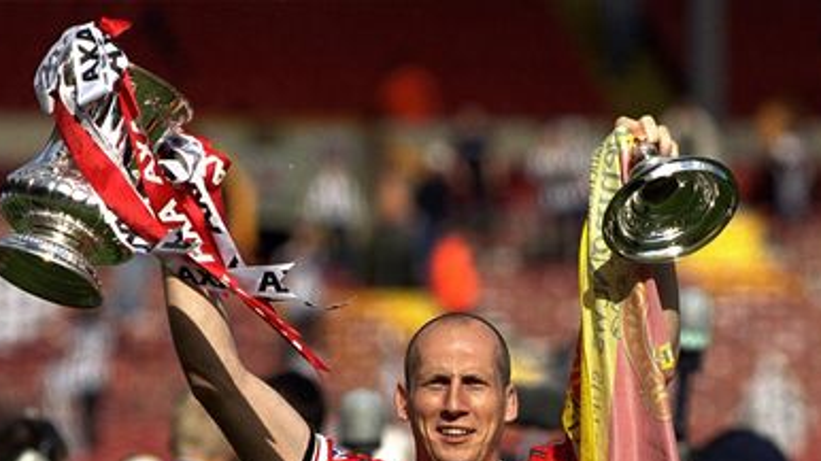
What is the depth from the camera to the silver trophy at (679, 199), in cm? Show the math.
Edges: (606, 206), (738, 206)
True size parallel to the image plane ≈ 26.1 cm
Apparent size = 738 - 606 = 132 px
Focal length ≈ 5240 px
Depth = focal length × true size / apparent size = 5240 × 26.1 / 132 = 1036.1 cm
